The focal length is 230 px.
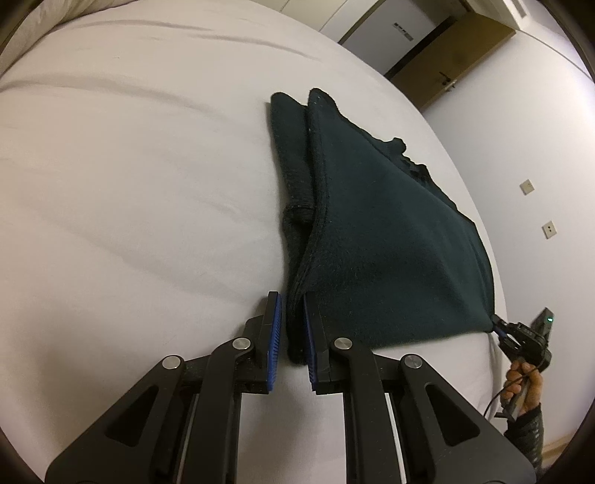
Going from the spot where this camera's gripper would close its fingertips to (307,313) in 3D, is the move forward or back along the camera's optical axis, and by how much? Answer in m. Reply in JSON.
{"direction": "back", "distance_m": 0.033}

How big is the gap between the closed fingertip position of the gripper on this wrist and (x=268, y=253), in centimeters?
3.2

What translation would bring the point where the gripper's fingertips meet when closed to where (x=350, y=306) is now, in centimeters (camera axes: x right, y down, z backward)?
(3.7, 0.3, -0.3)

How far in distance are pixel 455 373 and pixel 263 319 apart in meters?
0.230

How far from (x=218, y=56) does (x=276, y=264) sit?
255mm

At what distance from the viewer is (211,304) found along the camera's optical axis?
3.99 inches

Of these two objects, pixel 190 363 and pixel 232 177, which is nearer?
pixel 190 363

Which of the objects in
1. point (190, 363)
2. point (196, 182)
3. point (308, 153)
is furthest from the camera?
point (308, 153)

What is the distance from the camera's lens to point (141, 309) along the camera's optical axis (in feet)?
0.269

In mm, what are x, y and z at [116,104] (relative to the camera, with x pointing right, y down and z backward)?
(-128, -102, -109)

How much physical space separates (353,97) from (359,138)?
0.196 m

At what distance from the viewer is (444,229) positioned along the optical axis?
257 millimetres

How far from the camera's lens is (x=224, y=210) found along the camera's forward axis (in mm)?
127

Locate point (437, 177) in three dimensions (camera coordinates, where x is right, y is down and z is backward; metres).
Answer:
(0.338, -0.154, -0.441)

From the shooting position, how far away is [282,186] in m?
0.160

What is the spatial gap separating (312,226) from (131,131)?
0.138 m

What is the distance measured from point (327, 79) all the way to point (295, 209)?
0.337 metres

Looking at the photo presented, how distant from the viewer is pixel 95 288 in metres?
0.072

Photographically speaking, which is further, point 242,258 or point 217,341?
point 242,258

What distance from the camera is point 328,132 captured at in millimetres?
199

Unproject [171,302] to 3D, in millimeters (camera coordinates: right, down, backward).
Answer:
(-53, 26, -91)

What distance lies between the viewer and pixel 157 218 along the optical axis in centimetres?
10.3

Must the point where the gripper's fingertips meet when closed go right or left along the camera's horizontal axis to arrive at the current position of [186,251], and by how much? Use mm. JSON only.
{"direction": "left", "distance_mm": 51}

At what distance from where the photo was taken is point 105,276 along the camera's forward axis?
7.7 cm

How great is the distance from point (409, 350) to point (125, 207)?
21.0 centimetres

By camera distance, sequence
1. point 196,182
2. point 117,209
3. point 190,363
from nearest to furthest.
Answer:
1. point 190,363
2. point 117,209
3. point 196,182
